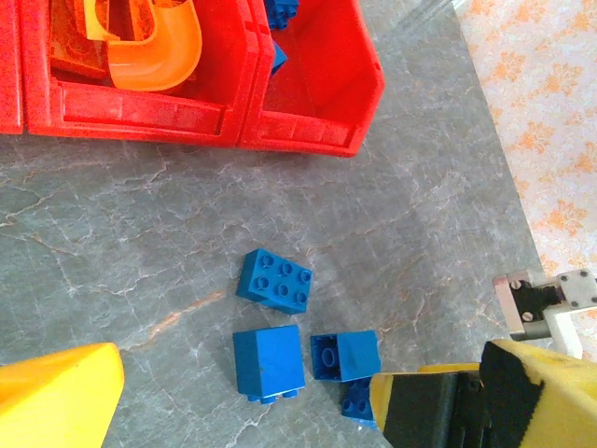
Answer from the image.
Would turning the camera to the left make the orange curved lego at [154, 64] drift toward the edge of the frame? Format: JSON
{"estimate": "no"}
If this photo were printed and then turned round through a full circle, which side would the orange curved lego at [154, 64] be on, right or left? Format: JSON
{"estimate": "left"}
